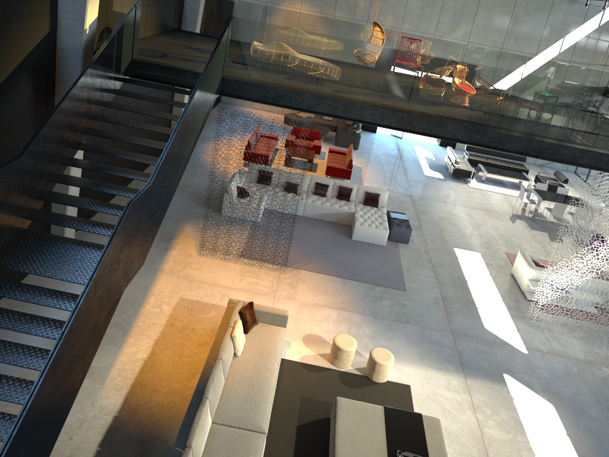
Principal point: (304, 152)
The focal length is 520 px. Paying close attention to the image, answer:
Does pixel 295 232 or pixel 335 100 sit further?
pixel 295 232

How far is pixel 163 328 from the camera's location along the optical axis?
865cm

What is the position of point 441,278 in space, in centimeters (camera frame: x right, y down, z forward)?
(313, 288, 1192)

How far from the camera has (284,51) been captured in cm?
1768

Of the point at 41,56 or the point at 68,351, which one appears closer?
the point at 68,351

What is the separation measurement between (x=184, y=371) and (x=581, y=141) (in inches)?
354

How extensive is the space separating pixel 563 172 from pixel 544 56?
16.7ft

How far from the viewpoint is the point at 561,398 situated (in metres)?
8.80

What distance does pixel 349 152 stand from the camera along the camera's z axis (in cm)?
1712

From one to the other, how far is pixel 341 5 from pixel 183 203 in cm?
1192

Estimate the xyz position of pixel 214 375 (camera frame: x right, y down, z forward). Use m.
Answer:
(-1.19, 2.96, 6.93)

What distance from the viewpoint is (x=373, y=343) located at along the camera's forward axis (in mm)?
9285

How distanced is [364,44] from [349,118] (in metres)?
16.5

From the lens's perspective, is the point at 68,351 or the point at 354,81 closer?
the point at 68,351

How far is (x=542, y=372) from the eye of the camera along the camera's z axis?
9.38m

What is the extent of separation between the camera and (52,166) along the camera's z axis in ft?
24.9

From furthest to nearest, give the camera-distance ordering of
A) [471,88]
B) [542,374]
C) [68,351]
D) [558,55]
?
[558,55]
[471,88]
[542,374]
[68,351]

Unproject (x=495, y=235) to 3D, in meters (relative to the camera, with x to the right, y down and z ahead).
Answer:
(5.41, 2.35, 14.78)

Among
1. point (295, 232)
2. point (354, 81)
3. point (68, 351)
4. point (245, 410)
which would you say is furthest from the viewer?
point (354, 81)

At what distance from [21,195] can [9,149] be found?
144cm

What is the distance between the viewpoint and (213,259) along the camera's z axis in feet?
35.8

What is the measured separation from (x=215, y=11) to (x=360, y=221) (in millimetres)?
20583

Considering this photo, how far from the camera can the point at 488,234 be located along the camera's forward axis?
1473cm
